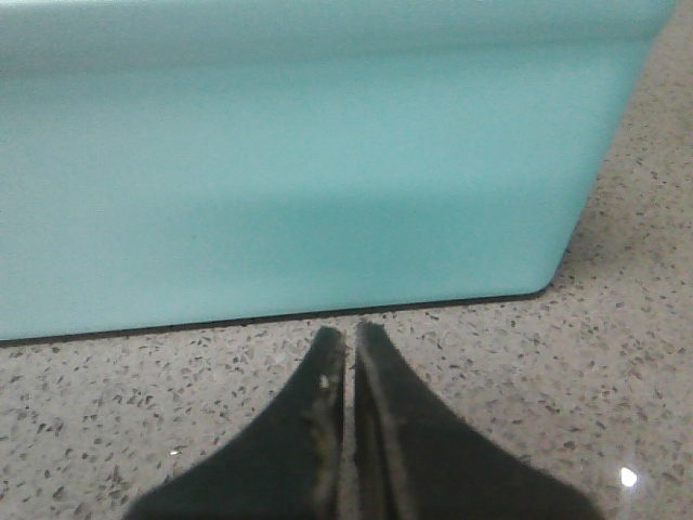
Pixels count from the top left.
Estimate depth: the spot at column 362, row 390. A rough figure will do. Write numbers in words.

ten centimetres

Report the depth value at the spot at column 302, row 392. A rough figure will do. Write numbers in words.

eight centimetres

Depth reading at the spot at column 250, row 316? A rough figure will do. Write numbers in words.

seventeen centimetres

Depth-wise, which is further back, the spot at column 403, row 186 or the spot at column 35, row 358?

the spot at column 35, row 358

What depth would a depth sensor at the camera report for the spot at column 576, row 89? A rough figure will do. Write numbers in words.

thirteen centimetres

